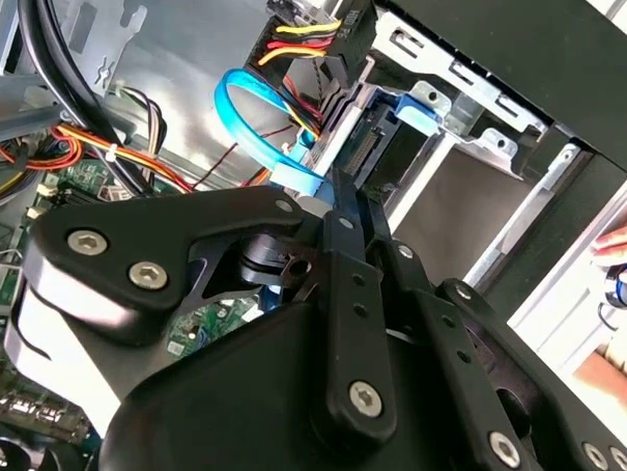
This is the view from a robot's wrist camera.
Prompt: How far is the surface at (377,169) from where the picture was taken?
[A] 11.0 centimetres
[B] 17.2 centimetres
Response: [B] 17.2 centimetres

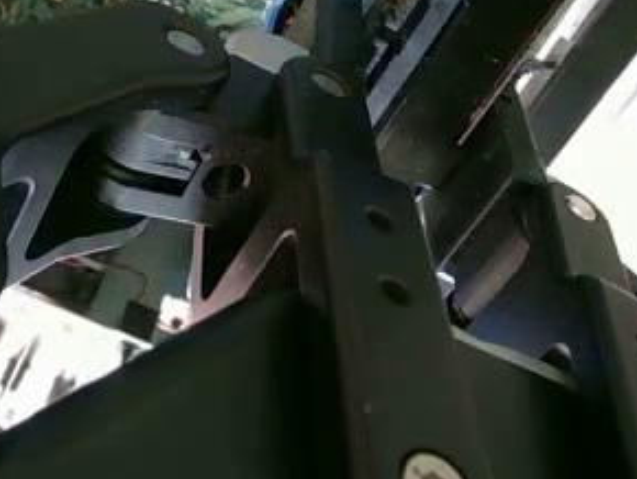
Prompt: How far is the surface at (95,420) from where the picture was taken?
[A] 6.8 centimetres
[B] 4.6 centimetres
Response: [A] 6.8 centimetres

